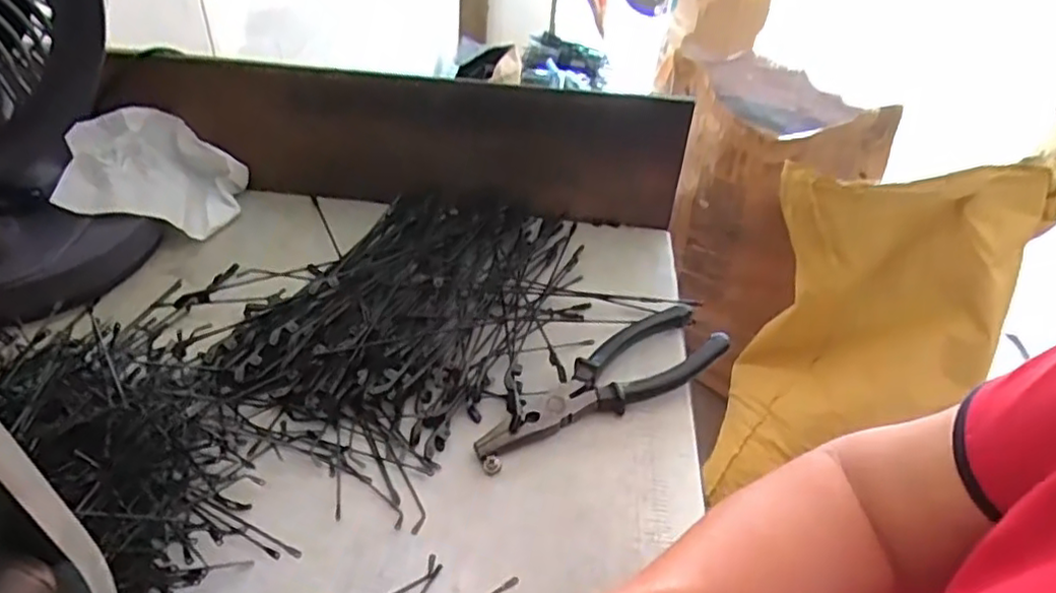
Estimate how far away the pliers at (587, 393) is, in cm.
42.0
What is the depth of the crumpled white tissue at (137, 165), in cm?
51.6
